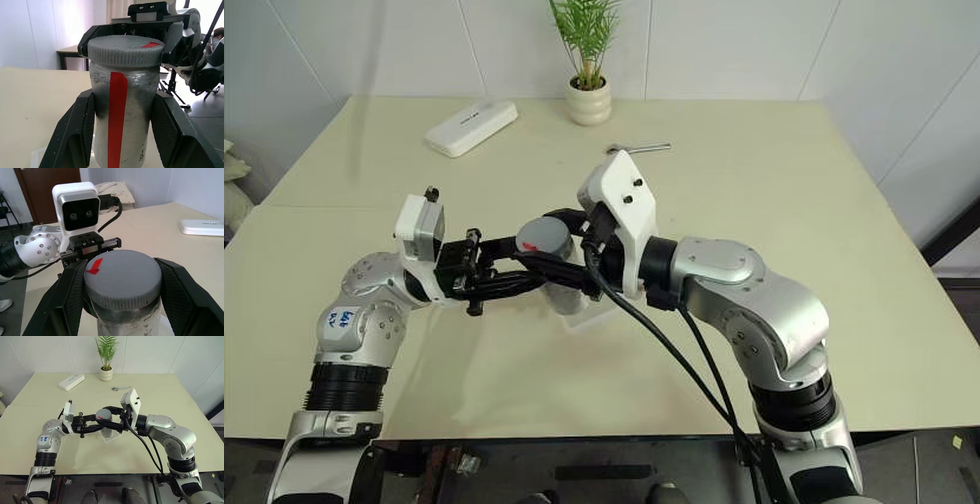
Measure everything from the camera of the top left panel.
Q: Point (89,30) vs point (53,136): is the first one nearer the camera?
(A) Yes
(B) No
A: B
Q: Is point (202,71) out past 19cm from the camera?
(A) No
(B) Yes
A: B
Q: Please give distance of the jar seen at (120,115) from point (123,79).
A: 2.2cm
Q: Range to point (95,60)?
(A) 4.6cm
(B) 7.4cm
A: B
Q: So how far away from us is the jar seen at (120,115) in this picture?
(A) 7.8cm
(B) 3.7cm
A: A
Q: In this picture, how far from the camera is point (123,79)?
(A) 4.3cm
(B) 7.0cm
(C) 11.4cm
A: B
